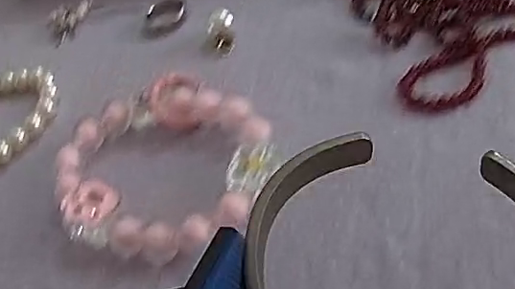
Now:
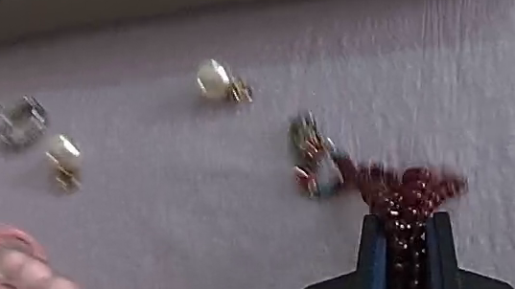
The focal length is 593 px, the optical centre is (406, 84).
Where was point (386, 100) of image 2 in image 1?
out of view
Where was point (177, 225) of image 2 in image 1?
[335, 63]
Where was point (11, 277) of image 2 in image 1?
[182, 108]
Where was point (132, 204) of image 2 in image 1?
[290, 54]
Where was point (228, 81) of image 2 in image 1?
out of view
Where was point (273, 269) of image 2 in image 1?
[423, 81]
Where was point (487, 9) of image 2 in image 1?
out of view
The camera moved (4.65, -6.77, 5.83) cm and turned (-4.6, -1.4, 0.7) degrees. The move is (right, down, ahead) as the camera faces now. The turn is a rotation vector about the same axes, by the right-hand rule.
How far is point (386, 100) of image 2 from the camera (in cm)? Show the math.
Match in image 1: out of view, so can't triangulate
Estimated depth ≈ 18.3 cm
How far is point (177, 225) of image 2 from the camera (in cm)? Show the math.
Match in image 1: (335, 63)
Lens distortion: too large to triangulate
Estimated depth ≈ 16.4 cm
